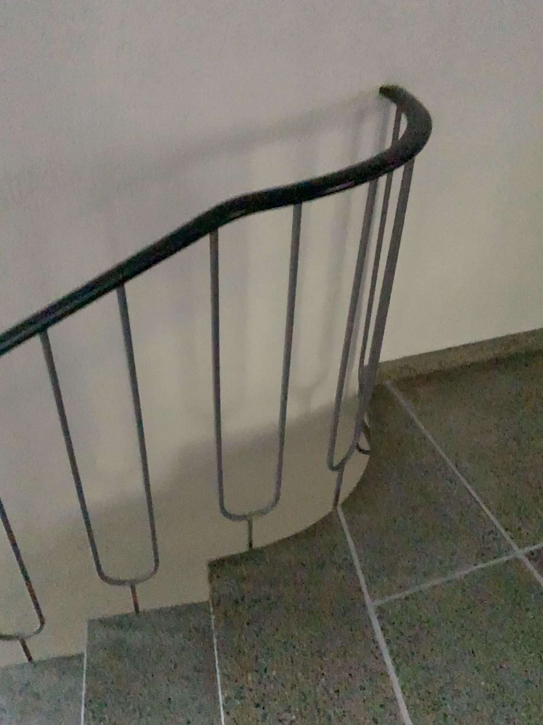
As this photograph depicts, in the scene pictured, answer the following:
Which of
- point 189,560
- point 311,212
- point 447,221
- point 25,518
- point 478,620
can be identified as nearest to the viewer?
point 478,620

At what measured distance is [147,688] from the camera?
1389mm

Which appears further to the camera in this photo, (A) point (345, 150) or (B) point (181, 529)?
(B) point (181, 529)

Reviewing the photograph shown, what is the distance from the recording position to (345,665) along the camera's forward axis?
4.18ft

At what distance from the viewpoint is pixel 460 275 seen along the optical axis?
1.86 m

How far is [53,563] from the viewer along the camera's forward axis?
2.03 m

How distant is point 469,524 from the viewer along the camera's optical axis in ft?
5.13

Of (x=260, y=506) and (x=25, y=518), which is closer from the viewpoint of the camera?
(x=25, y=518)

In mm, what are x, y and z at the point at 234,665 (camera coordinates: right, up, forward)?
(-75, -654, 1271)

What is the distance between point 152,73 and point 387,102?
1.74ft

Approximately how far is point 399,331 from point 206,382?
628mm

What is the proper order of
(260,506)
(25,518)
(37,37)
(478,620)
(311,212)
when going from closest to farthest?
1. (37,37)
2. (478,620)
3. (311,212)
4. (25,518)
5. (260,506)

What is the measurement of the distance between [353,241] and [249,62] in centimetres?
55

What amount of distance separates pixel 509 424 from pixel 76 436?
1.29 metres

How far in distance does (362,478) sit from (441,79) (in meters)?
1.05

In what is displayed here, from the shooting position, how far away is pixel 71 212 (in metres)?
1.34

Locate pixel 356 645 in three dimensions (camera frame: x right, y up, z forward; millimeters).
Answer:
(186, -629, 1307)

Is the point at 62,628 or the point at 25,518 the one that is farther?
the point at 62,628

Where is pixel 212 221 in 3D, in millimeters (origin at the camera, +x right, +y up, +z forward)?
(-95, 218, 983)

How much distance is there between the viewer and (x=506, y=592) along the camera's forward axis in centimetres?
141

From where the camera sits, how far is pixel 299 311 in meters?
1.75

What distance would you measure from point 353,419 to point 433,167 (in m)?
0.75

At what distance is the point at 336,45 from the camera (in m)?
1.32
